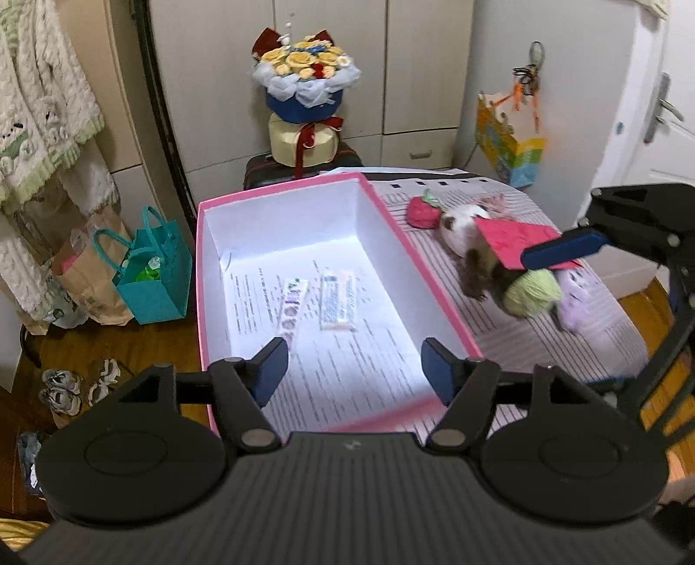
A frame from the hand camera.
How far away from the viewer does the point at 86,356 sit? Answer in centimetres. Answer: 94.5 centimetres.
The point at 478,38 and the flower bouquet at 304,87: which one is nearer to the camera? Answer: The flower bouquet at 304,87.
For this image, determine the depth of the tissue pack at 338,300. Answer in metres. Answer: 0.362 metres.
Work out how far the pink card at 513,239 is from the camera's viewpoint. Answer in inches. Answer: 14.4 inches.
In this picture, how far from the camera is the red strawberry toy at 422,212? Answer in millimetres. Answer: 477 millimetres.
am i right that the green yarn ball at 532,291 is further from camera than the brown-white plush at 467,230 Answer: No.
